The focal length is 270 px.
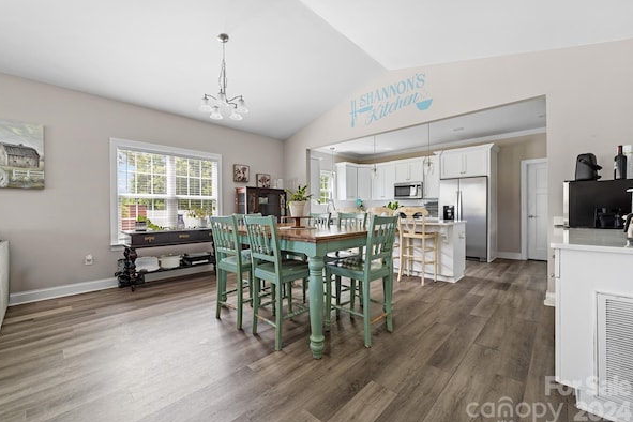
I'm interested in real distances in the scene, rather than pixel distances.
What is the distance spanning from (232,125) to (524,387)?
5.02m

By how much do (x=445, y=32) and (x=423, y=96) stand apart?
0.90 m

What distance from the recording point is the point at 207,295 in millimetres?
3389

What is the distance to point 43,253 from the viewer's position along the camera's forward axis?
325 cm

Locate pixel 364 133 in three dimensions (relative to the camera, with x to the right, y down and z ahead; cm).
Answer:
(78, -126, 447)

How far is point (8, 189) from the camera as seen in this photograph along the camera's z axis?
303 centimetres

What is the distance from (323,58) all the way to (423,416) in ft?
12.3

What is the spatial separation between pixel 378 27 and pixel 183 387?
361cm

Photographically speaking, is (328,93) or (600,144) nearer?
(600,144)

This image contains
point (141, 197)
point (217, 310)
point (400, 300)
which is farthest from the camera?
point (141, 197)

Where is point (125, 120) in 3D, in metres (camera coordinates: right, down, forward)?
(-2.71, -1.29, 3.86)

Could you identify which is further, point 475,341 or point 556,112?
point 556,112

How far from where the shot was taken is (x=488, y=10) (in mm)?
2492

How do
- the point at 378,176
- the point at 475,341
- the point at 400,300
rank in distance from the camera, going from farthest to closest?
the point at 378,176
the point at 400,300
the point at 475,341

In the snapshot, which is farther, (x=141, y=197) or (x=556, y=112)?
(x=141, y=197)

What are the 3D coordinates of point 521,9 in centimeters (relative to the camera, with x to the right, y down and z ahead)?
(179, -177, 243)

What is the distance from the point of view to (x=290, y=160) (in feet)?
18.9

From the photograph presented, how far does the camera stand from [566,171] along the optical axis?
290 cm

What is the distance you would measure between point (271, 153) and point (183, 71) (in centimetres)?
247

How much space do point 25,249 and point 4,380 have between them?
7.05 feet

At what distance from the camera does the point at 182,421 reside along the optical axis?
1364 mm

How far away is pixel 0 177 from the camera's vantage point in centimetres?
297

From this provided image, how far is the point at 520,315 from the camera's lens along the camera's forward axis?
2.72 meters
